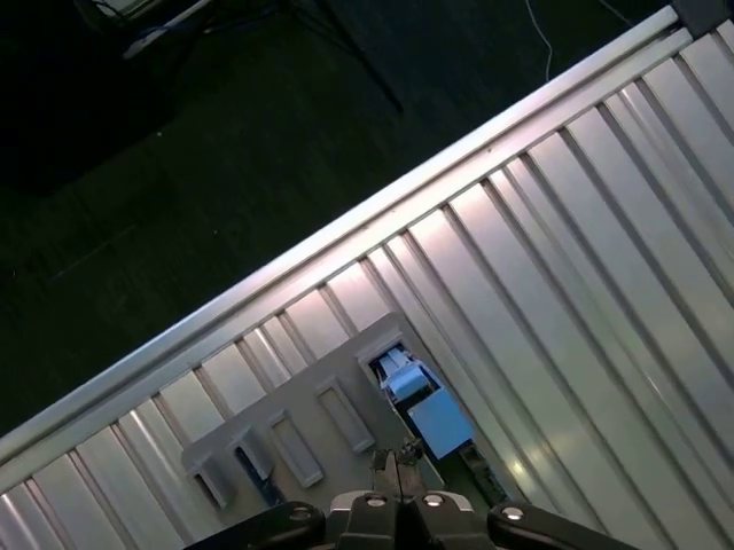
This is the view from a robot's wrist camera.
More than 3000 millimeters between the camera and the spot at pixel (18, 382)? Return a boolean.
False
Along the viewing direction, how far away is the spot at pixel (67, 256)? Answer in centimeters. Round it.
116 centimeters
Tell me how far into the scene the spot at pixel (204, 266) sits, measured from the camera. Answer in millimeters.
1168 millimeters
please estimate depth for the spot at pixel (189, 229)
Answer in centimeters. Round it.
117 centimeters
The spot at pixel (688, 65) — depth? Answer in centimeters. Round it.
38 centimeters
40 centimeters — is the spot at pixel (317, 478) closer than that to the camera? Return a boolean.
True
